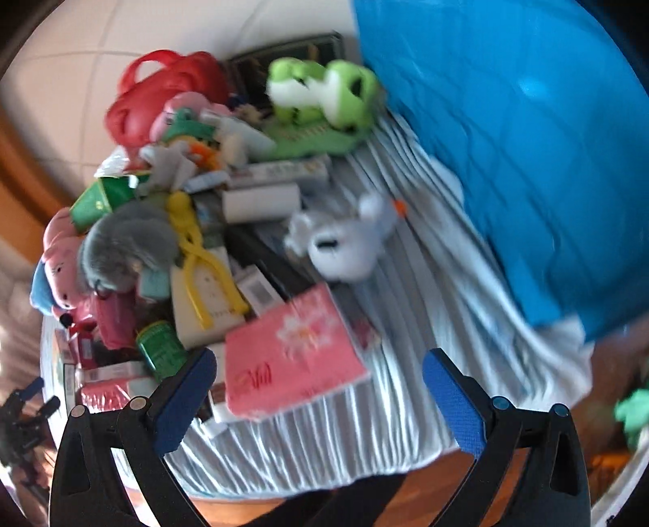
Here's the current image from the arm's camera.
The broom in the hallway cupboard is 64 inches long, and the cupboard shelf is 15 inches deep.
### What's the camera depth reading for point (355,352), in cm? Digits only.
17.1

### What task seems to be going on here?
Picking items from a cluttered pile

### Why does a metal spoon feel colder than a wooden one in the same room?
Metal conducts heat away from your hand faster than wood does.

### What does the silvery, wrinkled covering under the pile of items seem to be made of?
It seems to be made of shiny fabric.

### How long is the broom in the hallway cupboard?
64 inches

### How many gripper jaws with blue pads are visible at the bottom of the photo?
There are two gripper jaws with blue pads.

